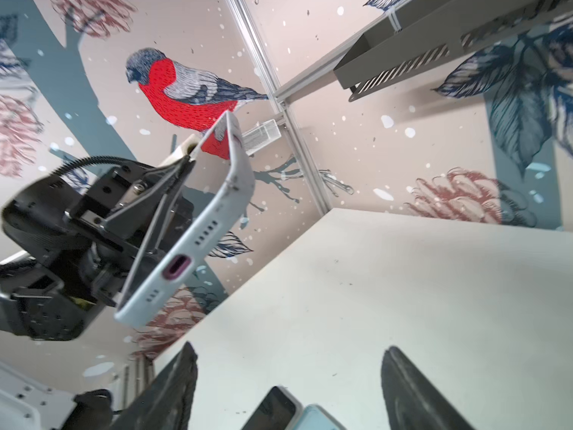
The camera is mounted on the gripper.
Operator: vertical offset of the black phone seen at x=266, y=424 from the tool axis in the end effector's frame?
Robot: 35.0 cm down.
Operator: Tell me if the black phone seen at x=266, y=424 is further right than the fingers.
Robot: No.
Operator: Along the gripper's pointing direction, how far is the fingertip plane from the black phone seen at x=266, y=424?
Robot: 14.8 cm.
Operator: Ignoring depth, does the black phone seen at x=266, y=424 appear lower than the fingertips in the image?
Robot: Yes.
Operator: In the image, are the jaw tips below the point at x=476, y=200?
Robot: Yes.
